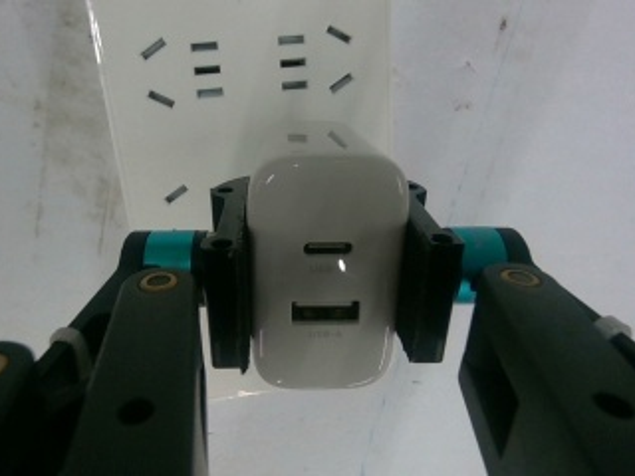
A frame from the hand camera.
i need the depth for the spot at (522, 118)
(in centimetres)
18.1 cm
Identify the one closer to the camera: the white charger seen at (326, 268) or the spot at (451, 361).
the white charger seen at (326, 268)
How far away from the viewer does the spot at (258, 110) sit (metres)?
0.129 m
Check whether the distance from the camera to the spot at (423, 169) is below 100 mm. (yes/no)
no
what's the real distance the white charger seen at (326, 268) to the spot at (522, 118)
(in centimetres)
14.2 cm
